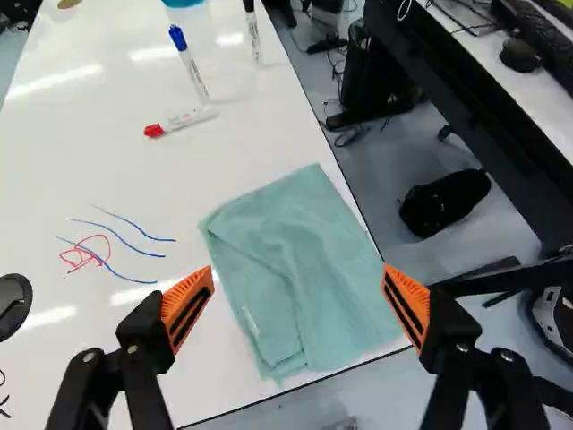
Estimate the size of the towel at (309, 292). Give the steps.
Physical span ≈ 24.6 cm
Endpoints: (261, 186), (343, 365)
Span in pixels = √((343 − 261)² + (365 − 186)²) = 197 px
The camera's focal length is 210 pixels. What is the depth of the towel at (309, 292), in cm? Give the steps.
Depth = focal length × physical span / span in pixels = 210 × 24.6 / 197 = 26.2 cm
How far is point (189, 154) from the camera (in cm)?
35.4
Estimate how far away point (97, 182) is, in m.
0.337
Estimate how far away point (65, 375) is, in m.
0.092
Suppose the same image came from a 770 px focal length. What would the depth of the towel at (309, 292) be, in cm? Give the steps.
Depth = focal length × physical span / span in pixels = 770 × 24.6 / 197 = 96.2 cm
